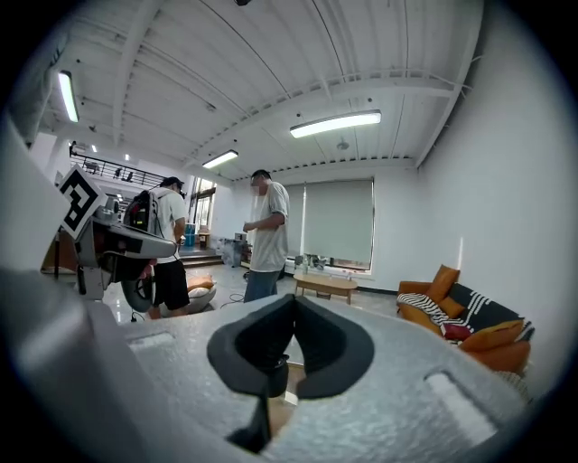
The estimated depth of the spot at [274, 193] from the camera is 3.6 feet.
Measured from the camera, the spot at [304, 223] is 12.4 feet away.
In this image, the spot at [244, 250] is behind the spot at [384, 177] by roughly 4.7 feet.
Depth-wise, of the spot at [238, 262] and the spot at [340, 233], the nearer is the spot at [340, 233].
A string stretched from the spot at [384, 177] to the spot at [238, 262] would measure 15.4 feet.
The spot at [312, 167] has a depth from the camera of 11.3 feet.
